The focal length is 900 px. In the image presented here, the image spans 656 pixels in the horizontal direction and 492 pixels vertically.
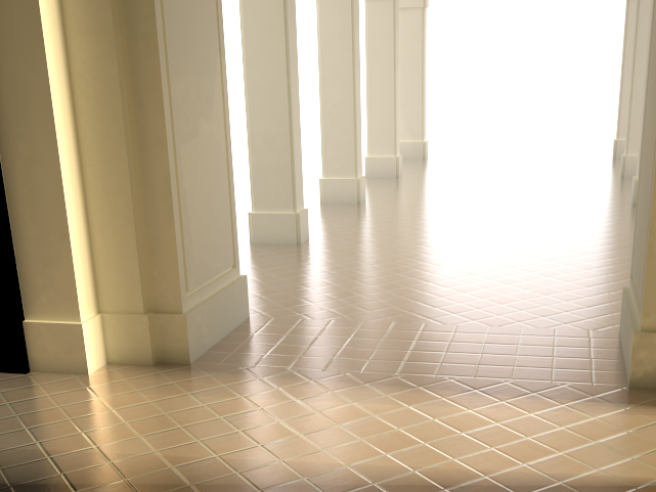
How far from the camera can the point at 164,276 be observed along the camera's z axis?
24.3 ft

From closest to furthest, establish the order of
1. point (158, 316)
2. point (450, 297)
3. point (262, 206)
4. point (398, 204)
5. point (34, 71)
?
point (34, 71) < point (158, 316) < point (450, 297) < point (262, 206) < point (398, 204)

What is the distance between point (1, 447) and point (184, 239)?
2.36 meters

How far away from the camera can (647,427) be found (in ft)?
19.0

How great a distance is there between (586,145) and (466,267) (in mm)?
16242

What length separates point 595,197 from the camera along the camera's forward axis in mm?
15978

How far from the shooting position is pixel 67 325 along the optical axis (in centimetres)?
719

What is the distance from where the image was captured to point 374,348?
25.3 feet

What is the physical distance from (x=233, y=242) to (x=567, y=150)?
17.6 meters

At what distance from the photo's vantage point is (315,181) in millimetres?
19469

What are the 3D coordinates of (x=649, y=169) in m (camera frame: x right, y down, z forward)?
(2.36, -0.56, 6.73)

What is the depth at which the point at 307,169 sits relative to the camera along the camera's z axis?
861 inches

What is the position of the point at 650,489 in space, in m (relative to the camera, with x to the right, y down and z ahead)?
(1.83, 1.37, 4.90)

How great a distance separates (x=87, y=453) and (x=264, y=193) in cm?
721

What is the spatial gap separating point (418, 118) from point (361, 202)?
765 cm

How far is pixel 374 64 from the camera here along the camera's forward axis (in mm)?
19548

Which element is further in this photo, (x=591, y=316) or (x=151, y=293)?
(x=591, y=316)

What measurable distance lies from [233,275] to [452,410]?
10.1 feet

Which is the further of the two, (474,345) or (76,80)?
(474,345)

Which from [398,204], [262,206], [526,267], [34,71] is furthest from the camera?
[398,204]

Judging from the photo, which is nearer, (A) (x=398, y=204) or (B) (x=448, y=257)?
(B) (x=448, y=257)

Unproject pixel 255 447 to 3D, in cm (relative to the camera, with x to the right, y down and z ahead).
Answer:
(-47, 129, 568)

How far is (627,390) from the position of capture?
649 centimetres
